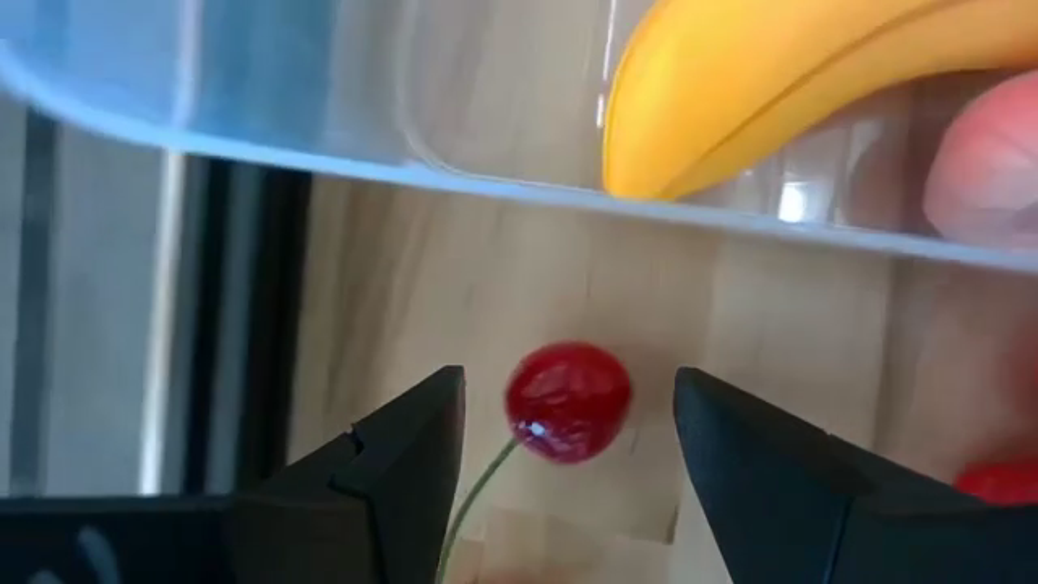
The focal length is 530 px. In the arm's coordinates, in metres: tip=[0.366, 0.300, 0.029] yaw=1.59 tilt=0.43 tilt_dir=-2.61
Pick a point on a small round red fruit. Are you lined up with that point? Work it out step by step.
Small round red fruit: pixel (566, 399)
Spot straight below the gripper: (572, 390)
Gap right in the image ≈ 0.001 m
Gap up in the image ≈ 0.000 m
Image right, in the arm's axes = (cos(yaw), sin(yaw)) = (cos(1.59), sin(1.59)) = (-0.019, 1.000)
Image up, in the arm's axes = (-sin(yaw), cos(yaw)) = (-1.000, -0.019)
Move = gap right * image right + gap up * image up = 0.001 * (-0.019, 1.000) + 0.000 * (-1.000, -0.019) = (0.000, 0.001) m
Goal = tip + move = (0.366, 0.300) + (0.000, 0.001) = (0.366, 0.301) m
Distance to move = sqrt(0.000^2 + 0.001^2) = 0.001 m
Lined up (within 0.02 m)? 0.001 < 0.02, so yes
